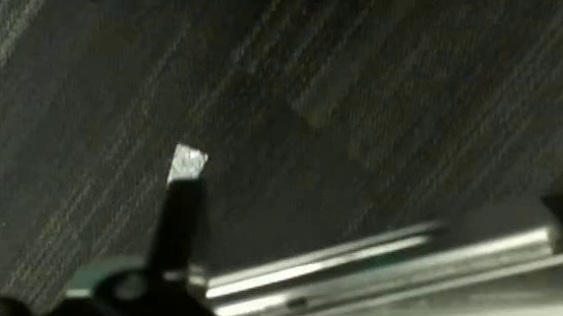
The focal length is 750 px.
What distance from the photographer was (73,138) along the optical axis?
47.80 inches

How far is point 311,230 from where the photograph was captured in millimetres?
1118

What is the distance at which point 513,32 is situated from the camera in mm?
1036

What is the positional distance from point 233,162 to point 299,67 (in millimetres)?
176

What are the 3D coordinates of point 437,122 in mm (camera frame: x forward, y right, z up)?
(1067, 224, 51)

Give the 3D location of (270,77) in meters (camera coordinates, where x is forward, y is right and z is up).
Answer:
(1.127, -0.015, 0.120)

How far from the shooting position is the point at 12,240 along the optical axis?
4.092 feet

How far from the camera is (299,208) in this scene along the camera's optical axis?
1.122 metres

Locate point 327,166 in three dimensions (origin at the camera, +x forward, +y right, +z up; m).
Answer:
(1.109, 0.069, -0.013)

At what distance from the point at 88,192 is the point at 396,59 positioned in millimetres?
533

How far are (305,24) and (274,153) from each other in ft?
0.646

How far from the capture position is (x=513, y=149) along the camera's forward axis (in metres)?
1.042

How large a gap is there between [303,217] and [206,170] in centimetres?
16.9

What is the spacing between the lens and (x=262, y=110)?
1132 mm

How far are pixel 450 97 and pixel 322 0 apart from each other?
0.769ft

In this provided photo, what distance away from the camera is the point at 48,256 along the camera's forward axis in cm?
123.1

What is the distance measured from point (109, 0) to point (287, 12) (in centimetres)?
28.8

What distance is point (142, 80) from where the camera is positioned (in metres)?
1.180
